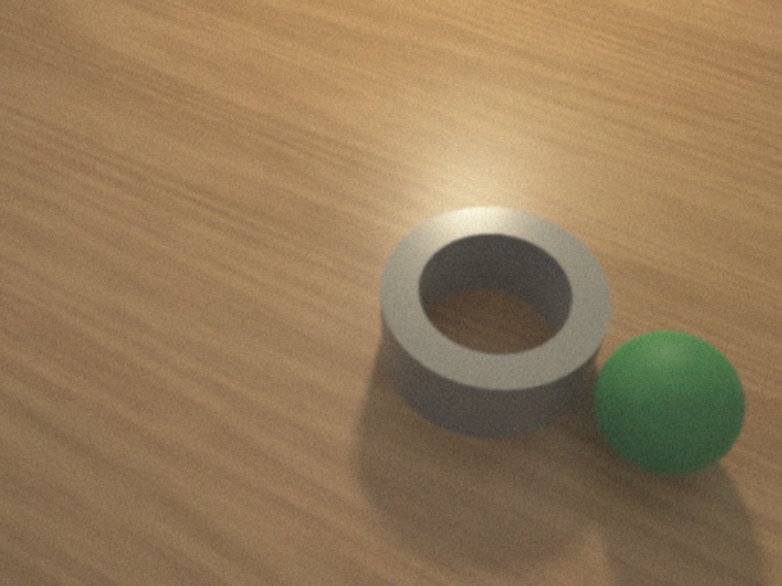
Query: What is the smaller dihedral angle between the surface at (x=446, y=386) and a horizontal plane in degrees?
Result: about 89°
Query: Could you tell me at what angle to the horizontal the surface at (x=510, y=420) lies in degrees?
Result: about 90°
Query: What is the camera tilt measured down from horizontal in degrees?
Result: about 52°
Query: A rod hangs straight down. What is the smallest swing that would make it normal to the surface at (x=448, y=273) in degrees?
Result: about 90°
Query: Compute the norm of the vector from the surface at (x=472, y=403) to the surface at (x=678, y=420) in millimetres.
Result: about 91 millimeters
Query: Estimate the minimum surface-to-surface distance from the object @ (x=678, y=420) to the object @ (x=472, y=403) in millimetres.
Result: about 5 millimeters
